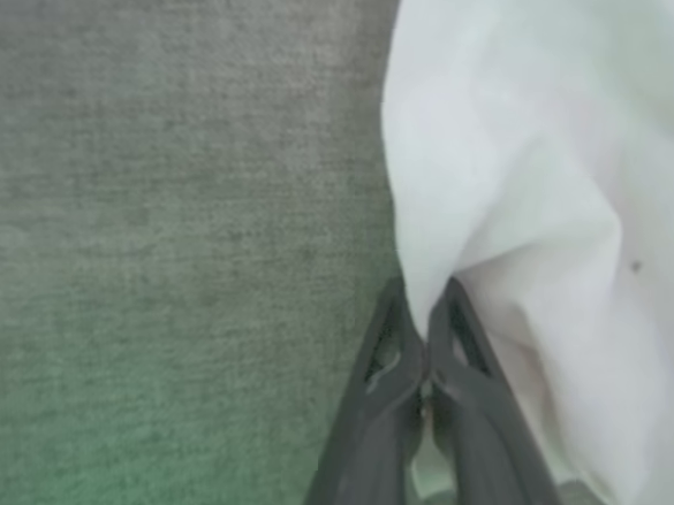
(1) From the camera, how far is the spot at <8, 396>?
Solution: 9.4cm
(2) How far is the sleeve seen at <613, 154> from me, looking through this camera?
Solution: 9.1cm
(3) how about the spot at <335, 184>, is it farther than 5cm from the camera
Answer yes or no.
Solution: yes
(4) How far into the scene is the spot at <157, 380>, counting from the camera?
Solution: 9.5cm
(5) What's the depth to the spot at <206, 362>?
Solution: 9.6cm
